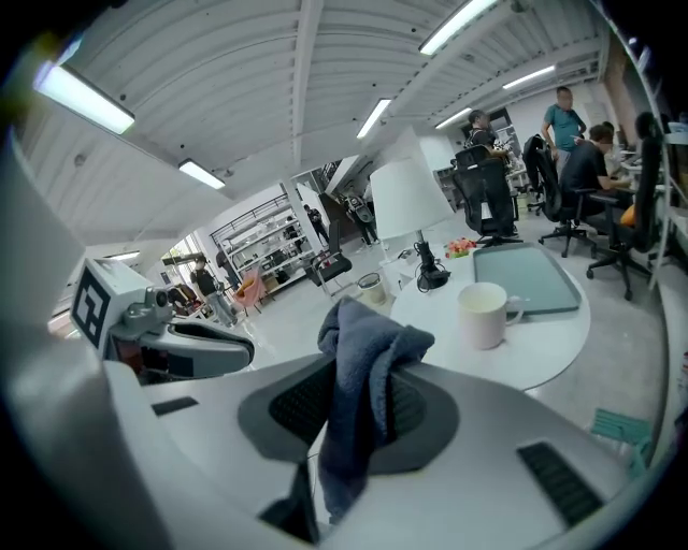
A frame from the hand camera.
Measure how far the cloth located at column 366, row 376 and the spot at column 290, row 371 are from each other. 0.04 m.
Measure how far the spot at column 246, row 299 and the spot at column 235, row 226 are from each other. 2.35 m.
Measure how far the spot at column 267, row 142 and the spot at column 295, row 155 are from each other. 0.88 m.
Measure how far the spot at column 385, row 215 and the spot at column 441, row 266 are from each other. 0.27 m.
